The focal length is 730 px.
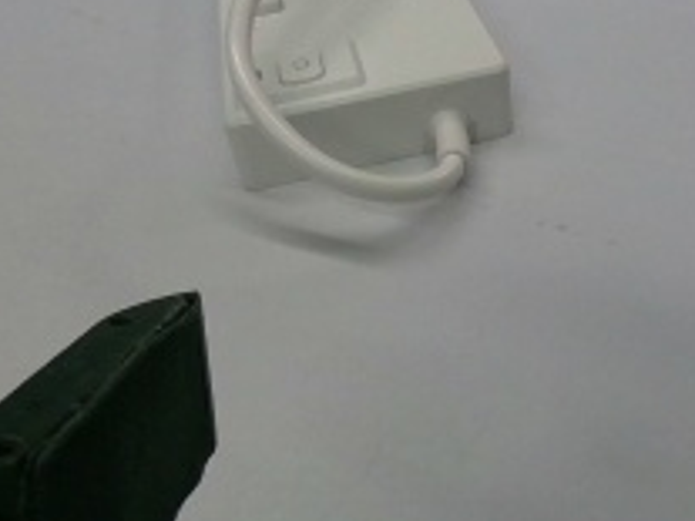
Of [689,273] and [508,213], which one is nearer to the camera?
[689,273]

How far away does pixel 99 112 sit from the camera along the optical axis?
281mm

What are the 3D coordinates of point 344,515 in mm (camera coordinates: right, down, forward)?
(0, 52, 150)

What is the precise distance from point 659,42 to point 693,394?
0.156 m

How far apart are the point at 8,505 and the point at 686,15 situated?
279 mm

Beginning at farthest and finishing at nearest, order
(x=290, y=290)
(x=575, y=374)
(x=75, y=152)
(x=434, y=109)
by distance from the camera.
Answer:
1. (x=75, y=152)
2. (x=434, y=109)
3. (x=290, y=290)
4. (x=575, y=374)

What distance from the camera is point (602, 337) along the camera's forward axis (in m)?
0.168

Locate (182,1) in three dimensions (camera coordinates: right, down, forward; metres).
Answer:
(-0.071, -0.114, 0.339)

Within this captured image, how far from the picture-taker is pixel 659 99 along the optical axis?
0.756 feet

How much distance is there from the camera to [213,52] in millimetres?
301

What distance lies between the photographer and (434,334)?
0.179 m

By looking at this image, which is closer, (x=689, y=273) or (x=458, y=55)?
(x=689, y=273)

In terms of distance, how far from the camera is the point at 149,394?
0.082 m

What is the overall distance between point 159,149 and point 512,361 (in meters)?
0.148

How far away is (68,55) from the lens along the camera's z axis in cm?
31.8

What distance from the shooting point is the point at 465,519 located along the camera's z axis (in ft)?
0.473

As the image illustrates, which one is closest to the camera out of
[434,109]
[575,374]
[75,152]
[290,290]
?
[575,374]

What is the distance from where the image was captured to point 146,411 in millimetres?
82

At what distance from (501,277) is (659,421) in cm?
5.6

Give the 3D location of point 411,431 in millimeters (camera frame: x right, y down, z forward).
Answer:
(15, 38, 161)

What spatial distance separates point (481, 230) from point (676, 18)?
0.137 metres

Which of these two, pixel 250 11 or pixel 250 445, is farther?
pixel 250 11

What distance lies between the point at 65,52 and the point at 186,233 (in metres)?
0.140
